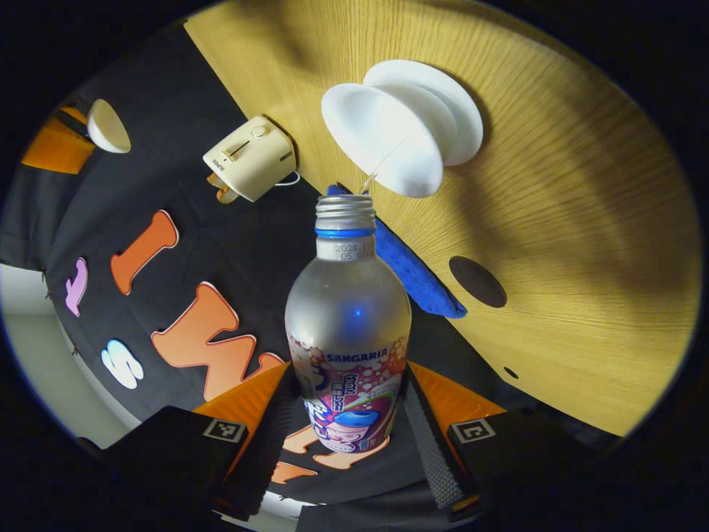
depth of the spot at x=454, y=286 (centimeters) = 33
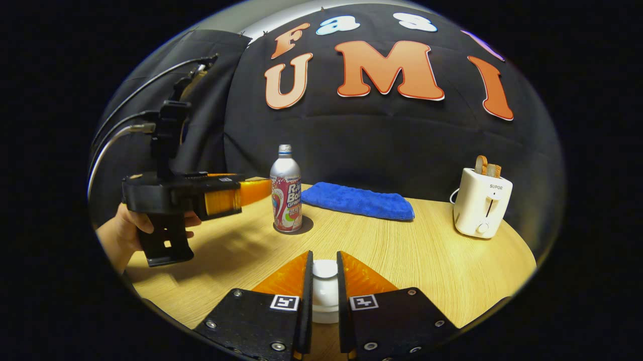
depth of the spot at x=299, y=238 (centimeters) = 31
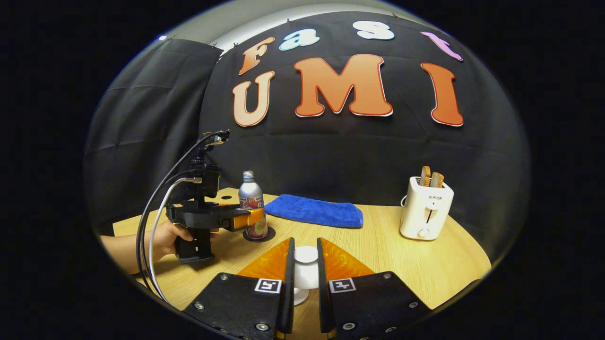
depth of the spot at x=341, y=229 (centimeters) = 41
